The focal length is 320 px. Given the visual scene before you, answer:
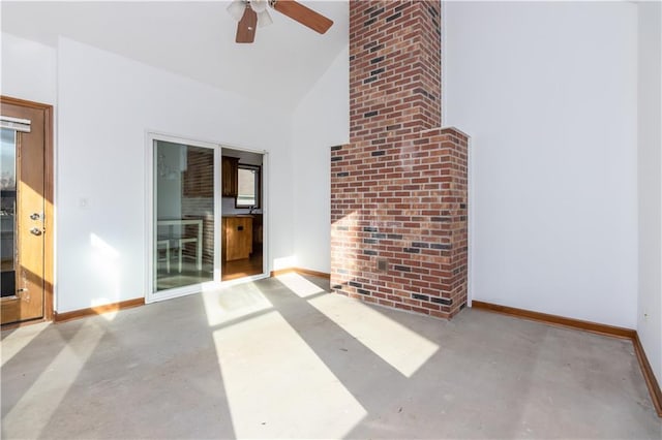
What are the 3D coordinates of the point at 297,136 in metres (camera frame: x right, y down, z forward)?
(-0.56, -1.38, 5.31)

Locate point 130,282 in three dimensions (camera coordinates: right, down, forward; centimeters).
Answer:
(-221, 69, 354)

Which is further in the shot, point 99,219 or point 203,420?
point 99,219

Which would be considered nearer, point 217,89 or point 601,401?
point 601,401

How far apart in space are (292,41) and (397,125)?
6.01 ft

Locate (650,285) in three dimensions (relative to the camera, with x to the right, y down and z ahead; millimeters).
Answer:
(2252, 463, 2258)

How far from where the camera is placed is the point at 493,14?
3.43m

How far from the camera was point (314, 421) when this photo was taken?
5.49ft

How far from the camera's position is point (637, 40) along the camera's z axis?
8.77 ft

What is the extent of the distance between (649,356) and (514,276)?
1227 mm

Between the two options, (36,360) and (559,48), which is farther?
(559,48)

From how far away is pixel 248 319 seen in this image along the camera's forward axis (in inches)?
124

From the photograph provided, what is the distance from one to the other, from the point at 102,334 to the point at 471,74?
176 inches

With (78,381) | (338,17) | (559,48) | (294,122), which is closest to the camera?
(78,381)

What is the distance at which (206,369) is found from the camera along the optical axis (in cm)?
220

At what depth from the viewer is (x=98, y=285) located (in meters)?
3.29

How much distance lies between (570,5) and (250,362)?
4.17 meters

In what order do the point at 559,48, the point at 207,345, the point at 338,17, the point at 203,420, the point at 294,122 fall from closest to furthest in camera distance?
the point at 203,420, the point at 207,345, the point at 559,48, the point at 338,17, the point at 294,122

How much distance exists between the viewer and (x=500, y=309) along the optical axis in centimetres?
339

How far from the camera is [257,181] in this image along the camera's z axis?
25.7 ft

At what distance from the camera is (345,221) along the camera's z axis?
13.0ft

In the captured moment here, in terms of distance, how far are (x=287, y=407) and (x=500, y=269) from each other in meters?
2.66

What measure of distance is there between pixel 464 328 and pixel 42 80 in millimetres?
4606
